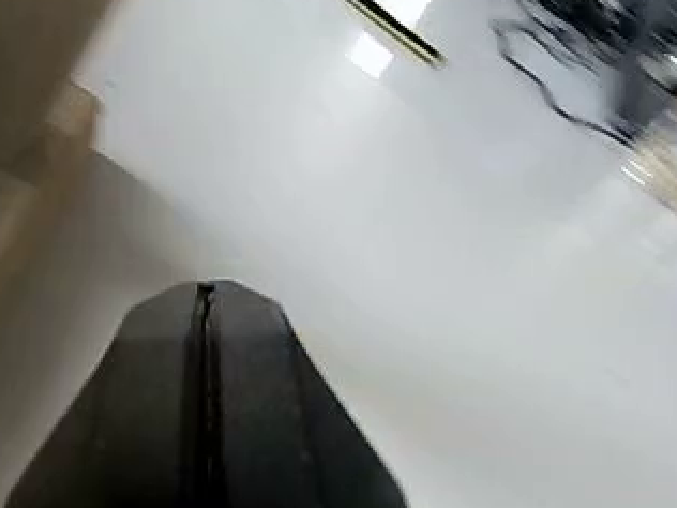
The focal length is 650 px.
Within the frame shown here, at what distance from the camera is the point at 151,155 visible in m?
0.28

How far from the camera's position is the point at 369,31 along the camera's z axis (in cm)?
56.1

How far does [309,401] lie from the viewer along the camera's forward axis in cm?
7.1

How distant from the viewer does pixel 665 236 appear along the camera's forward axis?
59.5cm

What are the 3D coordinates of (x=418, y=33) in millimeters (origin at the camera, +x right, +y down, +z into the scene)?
(72, -205, 629)

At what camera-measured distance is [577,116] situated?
0.71 metres

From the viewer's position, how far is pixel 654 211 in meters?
0.63

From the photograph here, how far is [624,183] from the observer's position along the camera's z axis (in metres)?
0.64

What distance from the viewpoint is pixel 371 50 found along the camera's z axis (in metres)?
0.53

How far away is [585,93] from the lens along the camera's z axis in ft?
2.60
